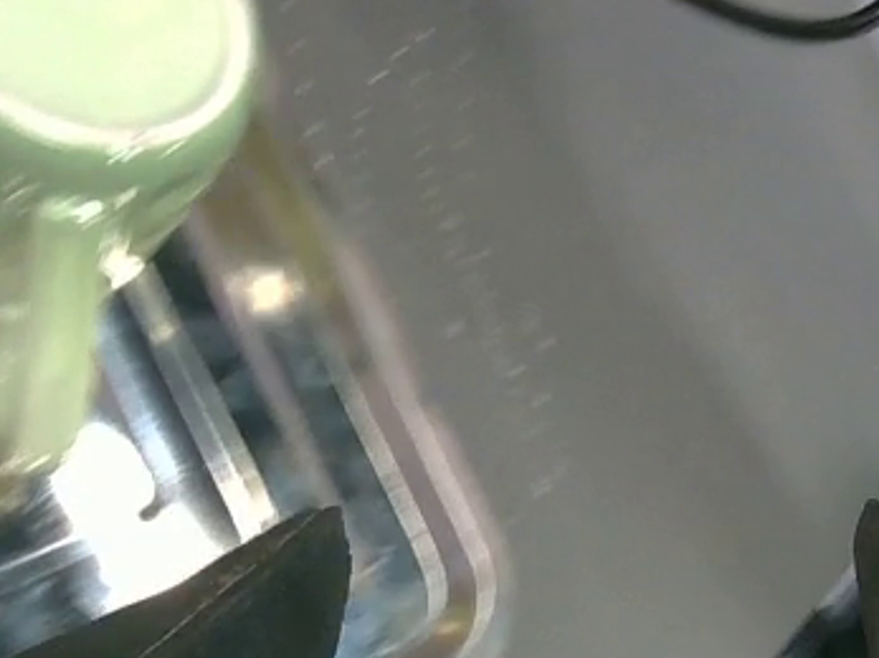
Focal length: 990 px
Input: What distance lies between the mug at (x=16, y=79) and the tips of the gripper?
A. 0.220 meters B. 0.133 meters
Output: B
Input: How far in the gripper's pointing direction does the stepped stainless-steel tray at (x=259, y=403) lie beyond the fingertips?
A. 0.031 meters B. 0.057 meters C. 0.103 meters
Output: C
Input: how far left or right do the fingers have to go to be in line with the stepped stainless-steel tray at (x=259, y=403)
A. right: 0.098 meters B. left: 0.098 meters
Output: B
